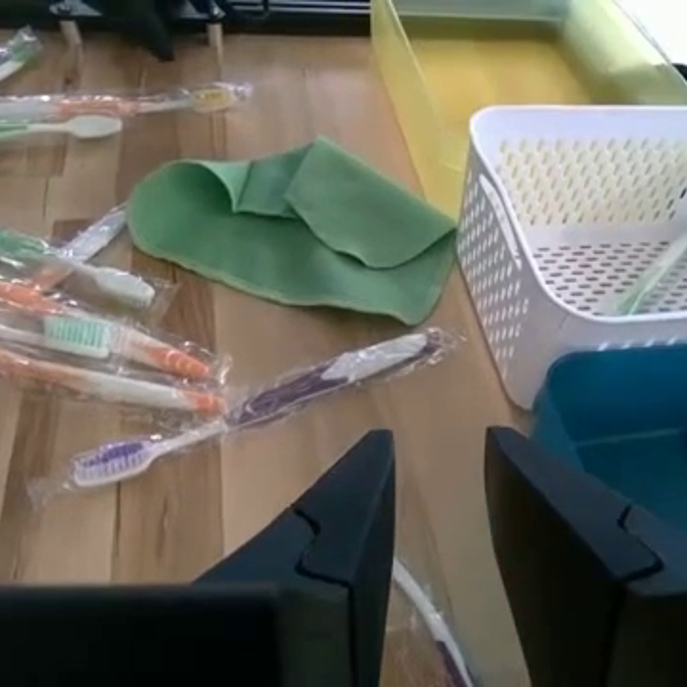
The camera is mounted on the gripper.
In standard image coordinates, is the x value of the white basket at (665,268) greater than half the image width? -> yes
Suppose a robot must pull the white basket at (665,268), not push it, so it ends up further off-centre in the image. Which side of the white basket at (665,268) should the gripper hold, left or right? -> right
